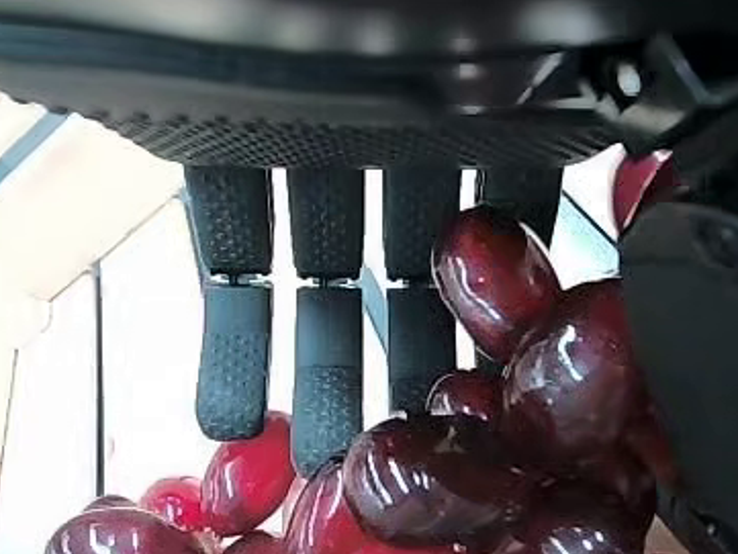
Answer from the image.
Range to the surface at (499, 326), in mm? Digits only.
101
depth of the surface at (150, 191)
Give it in mm. Digits only.
355
The surface at (215, 213) — depth, in mm? Digits only.
127
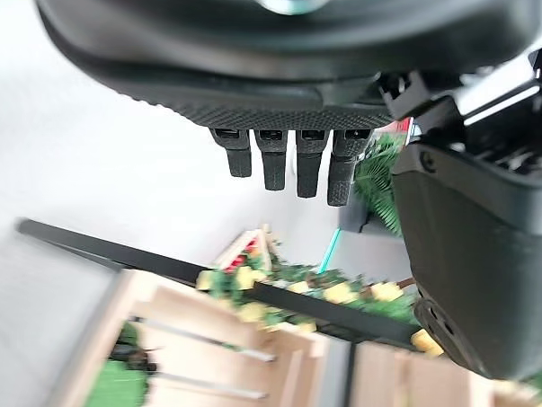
Range to the surface at (248, 293), in mm? Digits only.
375
depth of the surface at (253, 372)
Give it in mm. Digits only.
541
The surface at (15, 110) — depth, in mm? Digits only.
558
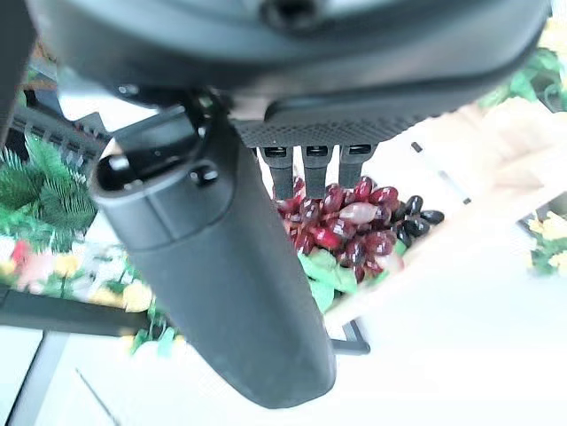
Range to the surface at (431, 52), in mm? Digits only.
44
depth of the surface at (220, 181)
Give it in mm. Digits only.
50
The surface at (322, 207) — depth, in mm? Digits only.
292
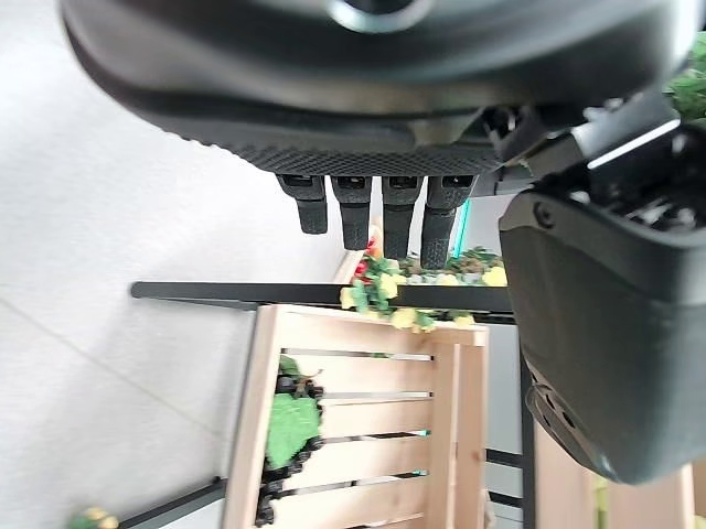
Range to the surface at (42, 50), in mm? Digits only.
510
depth of the surface at (174, 336)
Give it in mm. Digits only.
703
The surface at (458, 299) — depth, in mm? Digits only.
381
